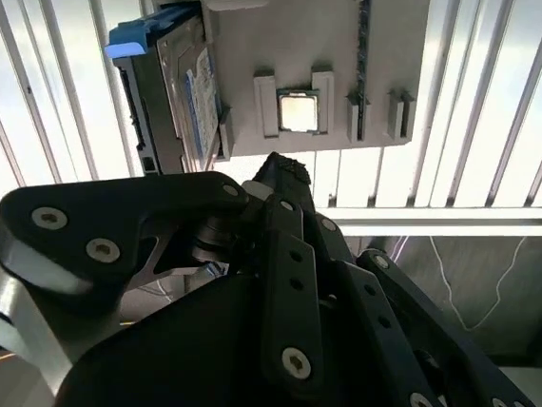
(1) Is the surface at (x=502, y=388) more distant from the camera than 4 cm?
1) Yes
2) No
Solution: 1)
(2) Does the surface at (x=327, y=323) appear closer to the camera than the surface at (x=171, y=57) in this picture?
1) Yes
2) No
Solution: 1)
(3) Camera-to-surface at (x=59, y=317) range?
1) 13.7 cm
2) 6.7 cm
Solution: 2)
